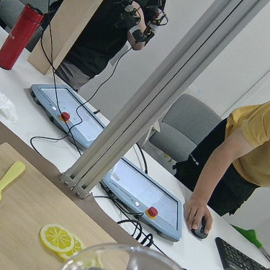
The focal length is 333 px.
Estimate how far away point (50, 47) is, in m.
1.26
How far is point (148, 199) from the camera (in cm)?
103.8
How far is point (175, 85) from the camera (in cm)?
55.4
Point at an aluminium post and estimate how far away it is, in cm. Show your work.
Location: (167, 82)
Edge pixels: (161, 63), (187, 87)
Apparent span = sqrt((187 - 161)**2 + (87 - 63)**2) = 35 px
True span ~ 5.7 cm
Depth = focal length * true span / apparent span = 333 * 5.7 / 35 = 54.2 cm
